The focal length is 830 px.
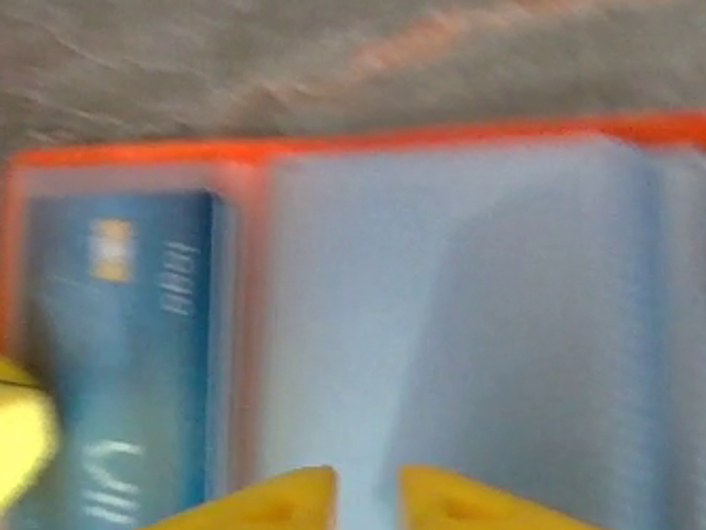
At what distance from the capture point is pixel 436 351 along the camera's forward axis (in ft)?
0.370

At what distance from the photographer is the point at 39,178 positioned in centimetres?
16.8

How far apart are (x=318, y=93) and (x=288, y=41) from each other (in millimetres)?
12

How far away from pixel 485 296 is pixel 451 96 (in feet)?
0.117

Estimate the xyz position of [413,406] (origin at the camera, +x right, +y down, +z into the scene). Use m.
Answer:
(0.008, 0.019, 0.114)

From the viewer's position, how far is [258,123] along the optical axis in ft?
0.477

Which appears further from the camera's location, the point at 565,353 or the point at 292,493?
the point at 565,353

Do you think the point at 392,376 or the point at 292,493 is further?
the point at 392,376

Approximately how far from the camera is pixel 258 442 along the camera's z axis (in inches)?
5.09

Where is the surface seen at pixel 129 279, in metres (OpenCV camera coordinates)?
(-0.039, 0.002, 0.146)

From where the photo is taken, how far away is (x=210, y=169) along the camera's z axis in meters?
0.146

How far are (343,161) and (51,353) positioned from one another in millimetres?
73

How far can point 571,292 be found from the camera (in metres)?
0.105

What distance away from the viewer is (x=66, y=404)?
0.505ft

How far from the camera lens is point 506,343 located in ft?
0.355

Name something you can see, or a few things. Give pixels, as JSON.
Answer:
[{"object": "clear sleeve", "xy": [444, 309]}]

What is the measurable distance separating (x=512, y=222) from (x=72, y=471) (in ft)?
0.310

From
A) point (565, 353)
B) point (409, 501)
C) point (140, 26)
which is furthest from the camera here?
point (140, 26)
